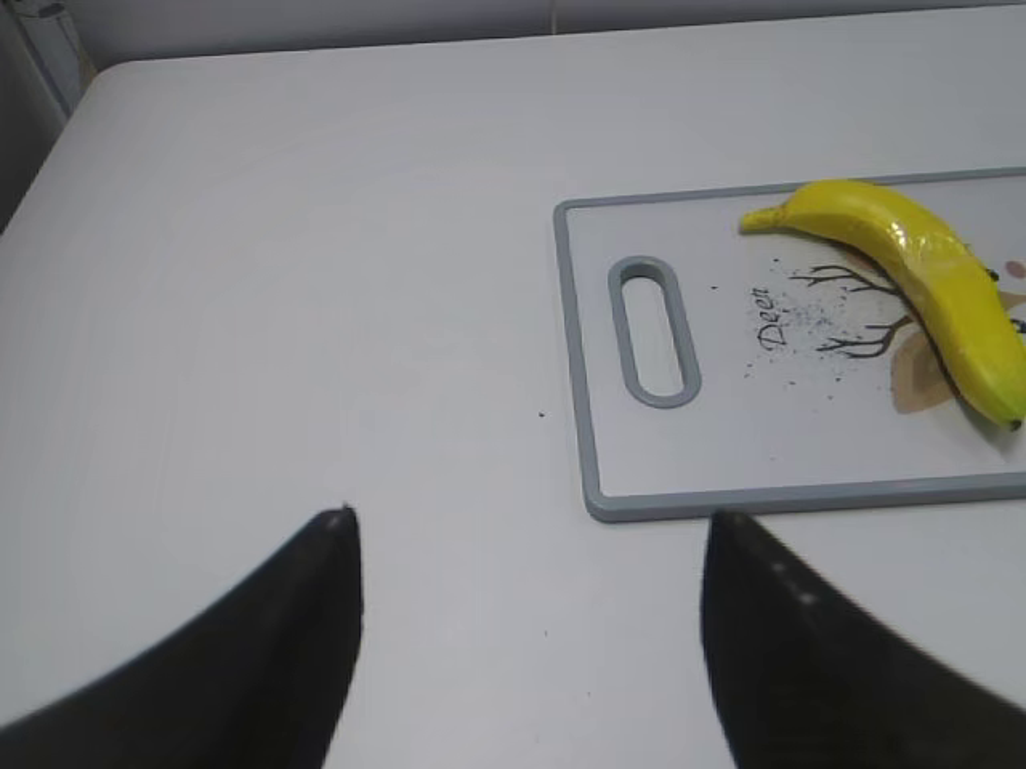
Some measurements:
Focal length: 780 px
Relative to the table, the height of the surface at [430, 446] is 0 inches.
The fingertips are 9 inches off the table.
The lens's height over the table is 13 inches.
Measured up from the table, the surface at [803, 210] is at 1 inch.
